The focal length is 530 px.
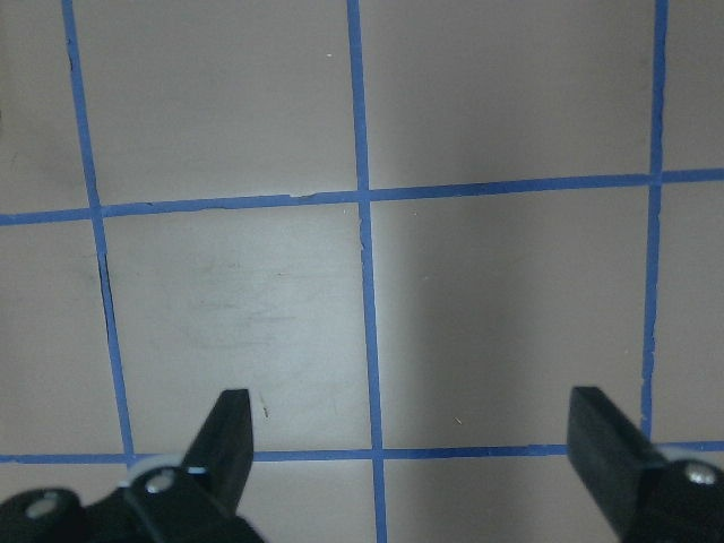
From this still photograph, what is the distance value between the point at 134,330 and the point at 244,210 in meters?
0.155

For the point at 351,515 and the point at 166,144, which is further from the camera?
the point at 351,515

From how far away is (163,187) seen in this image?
462 millimetres

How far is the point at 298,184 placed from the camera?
1.487ft

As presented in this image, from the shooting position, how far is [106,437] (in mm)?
508

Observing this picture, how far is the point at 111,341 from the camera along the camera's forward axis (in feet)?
1.608

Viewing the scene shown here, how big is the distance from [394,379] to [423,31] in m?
0.297

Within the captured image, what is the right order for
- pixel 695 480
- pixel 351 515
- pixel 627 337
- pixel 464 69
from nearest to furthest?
pixel 695 480 < pixel 464 69 < pixel 627 337 < pixel 351 515

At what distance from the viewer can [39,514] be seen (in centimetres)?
9.0

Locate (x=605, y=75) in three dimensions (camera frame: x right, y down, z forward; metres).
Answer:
(0.187, -0.155, 0.421)

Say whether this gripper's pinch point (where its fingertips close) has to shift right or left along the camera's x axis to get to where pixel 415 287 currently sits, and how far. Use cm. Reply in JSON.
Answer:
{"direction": "right", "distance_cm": 2.7}

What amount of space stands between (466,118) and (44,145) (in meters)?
0.366

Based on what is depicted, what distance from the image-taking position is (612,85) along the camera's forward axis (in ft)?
1.385

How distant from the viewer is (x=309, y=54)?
434 millimetres

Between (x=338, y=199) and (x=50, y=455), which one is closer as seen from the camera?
(x=338, y=199)

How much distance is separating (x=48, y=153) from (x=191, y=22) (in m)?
0.172

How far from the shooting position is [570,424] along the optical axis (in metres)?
0.142

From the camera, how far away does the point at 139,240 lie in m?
0.472

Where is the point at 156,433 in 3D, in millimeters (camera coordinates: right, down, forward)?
(-205, 157, 504)

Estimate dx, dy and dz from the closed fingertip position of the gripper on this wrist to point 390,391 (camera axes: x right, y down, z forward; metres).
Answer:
(0.006, 0.073, 0.321)

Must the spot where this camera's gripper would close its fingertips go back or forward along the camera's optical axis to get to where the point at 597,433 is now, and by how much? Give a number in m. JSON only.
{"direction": "back", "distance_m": 0.035}

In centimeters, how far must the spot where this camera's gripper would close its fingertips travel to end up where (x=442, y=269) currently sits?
30.5

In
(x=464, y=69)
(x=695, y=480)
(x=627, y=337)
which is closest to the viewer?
(x=695, y=480)

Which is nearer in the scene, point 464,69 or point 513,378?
point 464,69

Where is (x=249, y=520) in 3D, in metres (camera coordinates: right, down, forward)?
(-0.119, 0.245, 0.514)

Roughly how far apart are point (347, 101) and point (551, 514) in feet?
1.362

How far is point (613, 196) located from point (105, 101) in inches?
17.16
